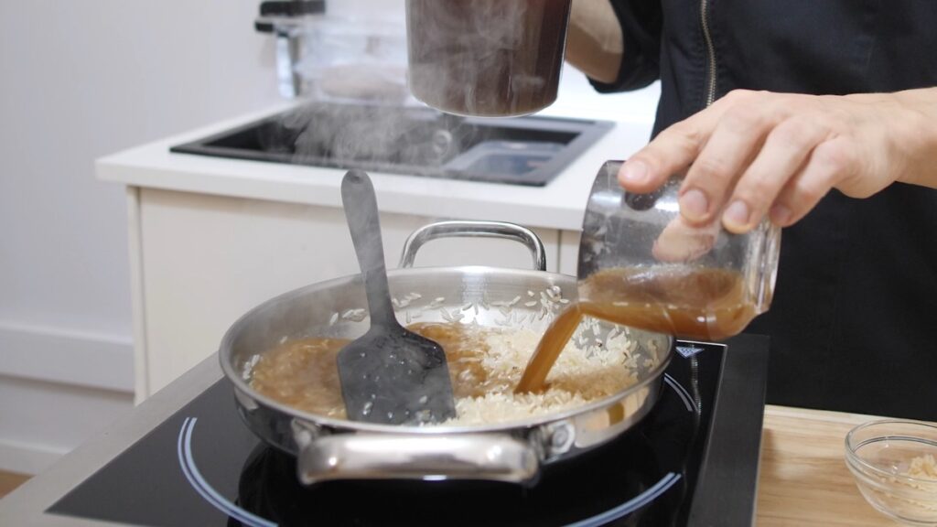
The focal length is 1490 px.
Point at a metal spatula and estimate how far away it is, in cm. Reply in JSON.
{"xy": [387, 346], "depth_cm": 102.0}
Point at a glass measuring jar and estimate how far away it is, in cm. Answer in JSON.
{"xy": [659, 272], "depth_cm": 89.6}
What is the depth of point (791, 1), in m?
1.274
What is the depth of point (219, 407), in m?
0.999
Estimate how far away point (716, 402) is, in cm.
100.4
